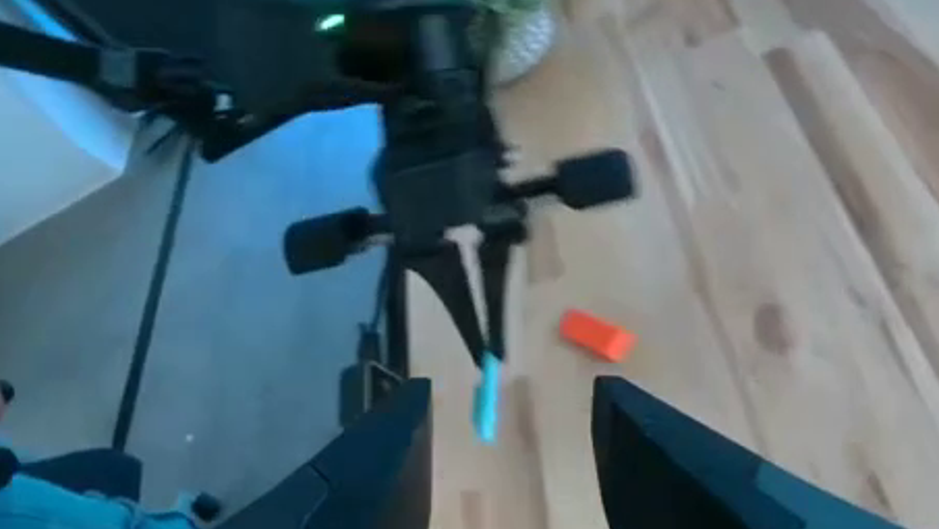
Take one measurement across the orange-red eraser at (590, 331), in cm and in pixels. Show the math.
True size ≈ 5.2 cm
Edge pixels: (562, 318), (629, 351)
Apparent size = sqrt((629 - 562)^2 + (351 - 318)^2) = 75 px
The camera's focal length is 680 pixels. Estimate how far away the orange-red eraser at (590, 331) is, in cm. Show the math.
Distance from the camera = focal length * true size / apparent size = 680 * 5.2 / 75 = 47.1 cm
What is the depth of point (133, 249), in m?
2.838
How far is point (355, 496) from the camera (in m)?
0.066
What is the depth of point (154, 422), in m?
2.164
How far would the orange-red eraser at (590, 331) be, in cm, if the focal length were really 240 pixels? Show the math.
Distance from the camera = focal length * true size / apparent size = 240 * 5.2 / 75 = 16.6 cm
